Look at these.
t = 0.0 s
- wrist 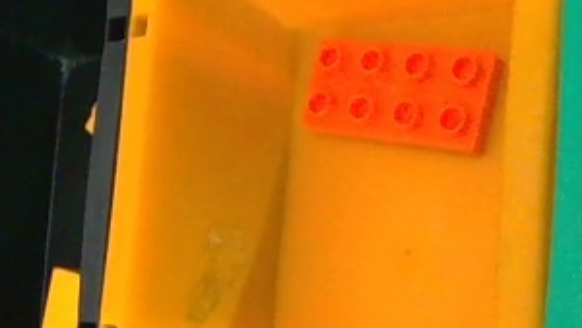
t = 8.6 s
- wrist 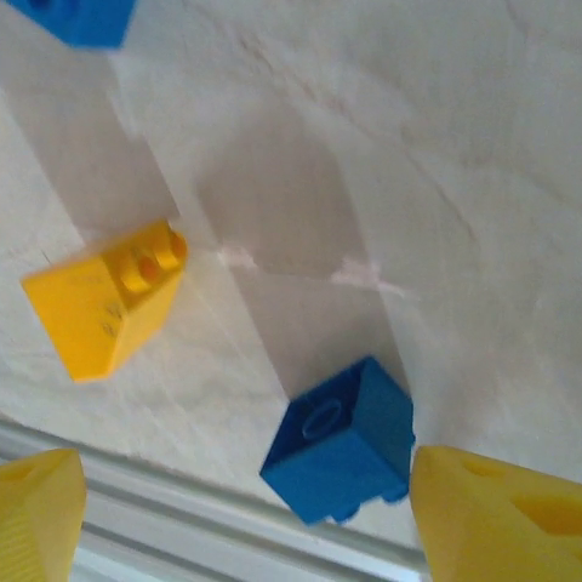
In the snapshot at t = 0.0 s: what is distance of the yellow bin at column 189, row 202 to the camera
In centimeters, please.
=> 23.0 cm
